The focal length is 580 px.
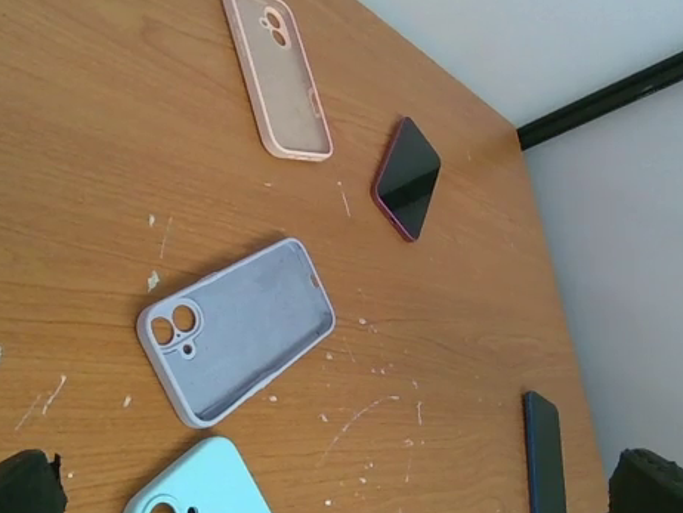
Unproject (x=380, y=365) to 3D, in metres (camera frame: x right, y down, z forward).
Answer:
(0.032, 0.089, 0.472)

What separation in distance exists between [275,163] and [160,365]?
0.663ft

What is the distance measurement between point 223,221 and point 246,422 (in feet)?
0.436

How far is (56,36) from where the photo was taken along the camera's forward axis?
334 millimetres

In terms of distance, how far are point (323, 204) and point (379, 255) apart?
77mm

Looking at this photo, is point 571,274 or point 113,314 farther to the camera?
point 571,274

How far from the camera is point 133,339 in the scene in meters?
0.308

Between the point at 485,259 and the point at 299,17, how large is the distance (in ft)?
1.142

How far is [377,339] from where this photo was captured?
18.92 inches

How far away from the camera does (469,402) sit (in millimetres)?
562

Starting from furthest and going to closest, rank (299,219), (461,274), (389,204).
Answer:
(461,274), (389,204), (299,219)

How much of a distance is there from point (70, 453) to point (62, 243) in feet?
0.346

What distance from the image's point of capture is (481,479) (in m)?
0.534

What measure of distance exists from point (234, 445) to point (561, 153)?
795 mm

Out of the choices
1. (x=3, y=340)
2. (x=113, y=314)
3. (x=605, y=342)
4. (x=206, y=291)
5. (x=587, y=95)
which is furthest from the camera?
(x=587, y=95)

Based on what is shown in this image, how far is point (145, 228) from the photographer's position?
1.109 ft

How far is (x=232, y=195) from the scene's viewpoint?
40.4cm

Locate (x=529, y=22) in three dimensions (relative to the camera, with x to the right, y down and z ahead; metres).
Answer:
(0.236, -0.293, 0.738)

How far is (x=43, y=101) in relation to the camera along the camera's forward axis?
313mm

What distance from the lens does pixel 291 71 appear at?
502 mm

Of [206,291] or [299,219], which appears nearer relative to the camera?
[206,291]

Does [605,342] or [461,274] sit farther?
[605,342]

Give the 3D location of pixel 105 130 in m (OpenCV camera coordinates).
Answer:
(-0.139, -0.074, 0.339)
